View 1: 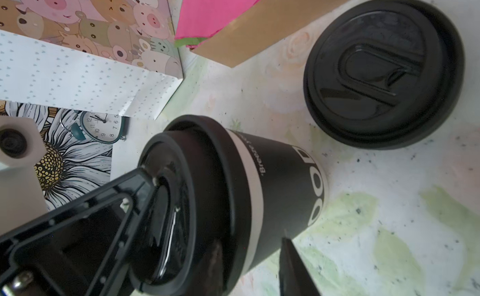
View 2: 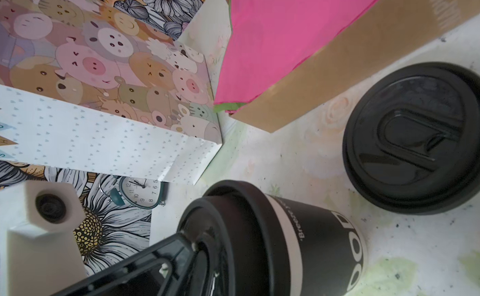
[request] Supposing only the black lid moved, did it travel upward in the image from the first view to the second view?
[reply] no
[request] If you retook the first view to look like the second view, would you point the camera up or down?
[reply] up
